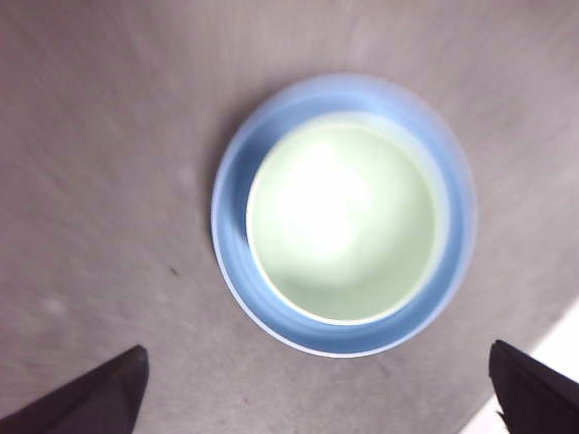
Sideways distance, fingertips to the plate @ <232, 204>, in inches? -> 2.6 in to the left.
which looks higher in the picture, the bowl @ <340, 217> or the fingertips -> The bowl @ <340, 217>.
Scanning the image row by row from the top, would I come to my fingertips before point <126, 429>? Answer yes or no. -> Yes.
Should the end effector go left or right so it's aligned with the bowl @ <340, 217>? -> Right.
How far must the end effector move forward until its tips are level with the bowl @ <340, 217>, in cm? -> 24.5 cm.
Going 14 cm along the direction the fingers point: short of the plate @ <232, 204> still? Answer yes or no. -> Yes.
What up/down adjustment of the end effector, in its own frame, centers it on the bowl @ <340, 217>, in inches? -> 1.4 in down.
